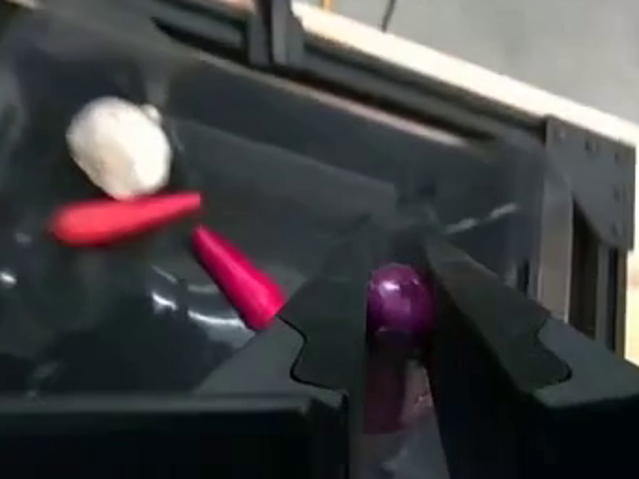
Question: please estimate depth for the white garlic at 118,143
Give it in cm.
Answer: 22.9 cm

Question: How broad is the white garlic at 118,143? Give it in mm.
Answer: 35 mm

